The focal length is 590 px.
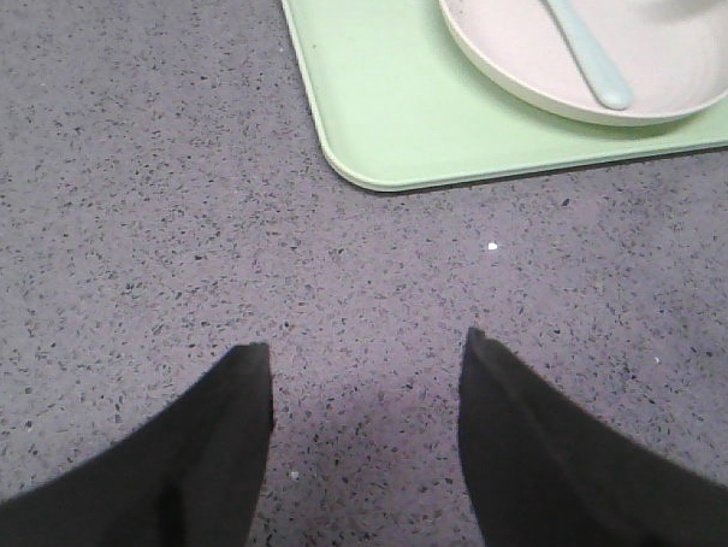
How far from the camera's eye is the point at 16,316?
25.3 cm

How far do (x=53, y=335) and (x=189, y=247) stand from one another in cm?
6.7

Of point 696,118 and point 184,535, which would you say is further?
point 696,118

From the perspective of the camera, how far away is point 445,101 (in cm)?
34.2

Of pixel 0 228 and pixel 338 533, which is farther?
pixel 0 228

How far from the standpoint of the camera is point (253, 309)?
26.7 centimetres

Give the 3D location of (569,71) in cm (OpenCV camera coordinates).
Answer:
(12.6, -12.3, 35.6)

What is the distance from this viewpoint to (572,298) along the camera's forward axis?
0.947ft

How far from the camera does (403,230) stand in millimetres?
296

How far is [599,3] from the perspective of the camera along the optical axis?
0.396 meters

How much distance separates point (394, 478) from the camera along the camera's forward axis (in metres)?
0.239

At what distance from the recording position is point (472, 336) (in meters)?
0.117

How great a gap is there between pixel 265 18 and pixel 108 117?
0.117 m

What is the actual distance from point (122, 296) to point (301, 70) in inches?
6.10

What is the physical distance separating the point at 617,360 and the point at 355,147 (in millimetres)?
168

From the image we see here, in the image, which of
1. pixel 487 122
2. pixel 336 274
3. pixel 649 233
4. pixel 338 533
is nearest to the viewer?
pixel 338 533

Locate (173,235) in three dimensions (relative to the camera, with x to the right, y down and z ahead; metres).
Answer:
(-0.090, -0.018, 0.280)

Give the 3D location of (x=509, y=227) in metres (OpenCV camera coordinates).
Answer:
(0.075, -0.024, 0.305)

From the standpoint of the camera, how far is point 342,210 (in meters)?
0.298

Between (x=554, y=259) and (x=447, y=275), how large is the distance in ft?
0.188

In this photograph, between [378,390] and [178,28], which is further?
[178,28]

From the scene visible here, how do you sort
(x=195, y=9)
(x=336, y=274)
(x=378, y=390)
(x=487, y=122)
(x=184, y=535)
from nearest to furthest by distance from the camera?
(x=184, y=535), (x=378, y=390), (x=336, y=274), (x=487, y=122), (x=195, y=9)

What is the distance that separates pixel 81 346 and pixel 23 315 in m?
0.029
